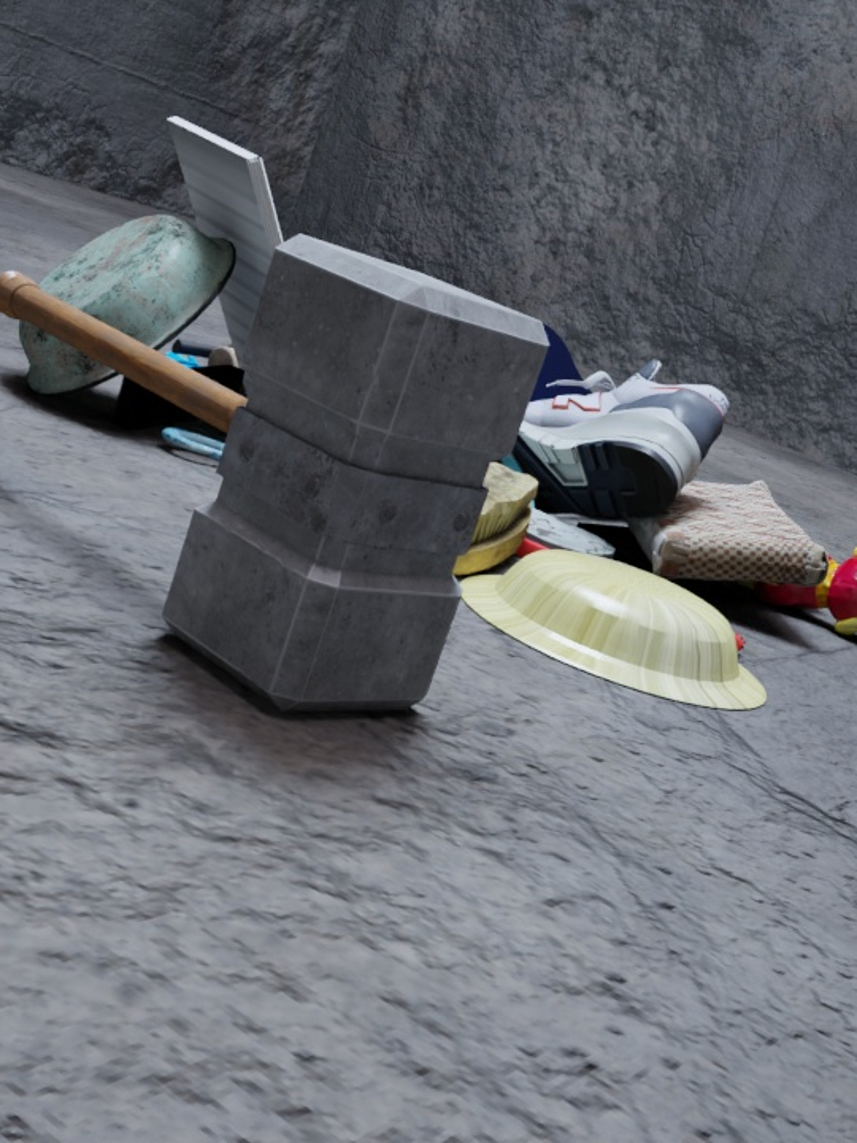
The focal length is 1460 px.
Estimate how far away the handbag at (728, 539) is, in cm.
107.4
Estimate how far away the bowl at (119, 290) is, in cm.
91.9
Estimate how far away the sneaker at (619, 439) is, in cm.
110.5
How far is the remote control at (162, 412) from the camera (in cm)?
97.3
